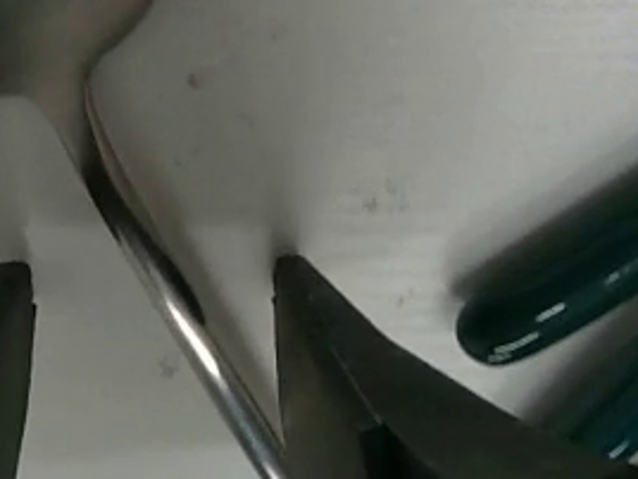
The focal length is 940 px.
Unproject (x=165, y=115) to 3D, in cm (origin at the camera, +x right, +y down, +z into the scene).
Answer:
(-2.1, -1.7, 12.7)

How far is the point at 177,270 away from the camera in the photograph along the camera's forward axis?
147 mm

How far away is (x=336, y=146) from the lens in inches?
5.25

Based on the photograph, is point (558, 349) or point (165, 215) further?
point (558, 349)

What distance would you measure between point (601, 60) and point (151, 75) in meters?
0.059

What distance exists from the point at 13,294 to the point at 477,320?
7.1cm

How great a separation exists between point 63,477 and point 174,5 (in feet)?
0.355

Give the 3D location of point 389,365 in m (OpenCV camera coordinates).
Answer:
(0.007, 0.013, 0.100)

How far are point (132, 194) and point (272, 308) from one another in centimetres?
3.3

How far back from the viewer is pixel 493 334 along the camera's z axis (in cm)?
15.3

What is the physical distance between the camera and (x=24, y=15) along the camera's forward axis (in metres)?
0.109

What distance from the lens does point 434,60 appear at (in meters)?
0.125

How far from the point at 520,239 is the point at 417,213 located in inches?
0.66

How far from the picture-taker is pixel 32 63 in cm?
11.5

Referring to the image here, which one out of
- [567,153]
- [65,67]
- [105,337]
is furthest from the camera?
[105,337]

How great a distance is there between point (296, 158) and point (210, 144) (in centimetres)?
1.2

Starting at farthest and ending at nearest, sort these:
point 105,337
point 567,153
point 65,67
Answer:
point 105,337, point 567,153, point 65,67

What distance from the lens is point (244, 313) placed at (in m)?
0.156

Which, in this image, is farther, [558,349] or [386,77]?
[558,349]

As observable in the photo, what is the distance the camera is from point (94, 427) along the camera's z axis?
0.572 feet

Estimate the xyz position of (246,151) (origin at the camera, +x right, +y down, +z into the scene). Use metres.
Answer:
(-0.010, -0.012, 0.132)

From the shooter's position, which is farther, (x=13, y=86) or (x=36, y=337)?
(x=36, y=337)

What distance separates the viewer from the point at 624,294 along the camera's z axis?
0.481 ft
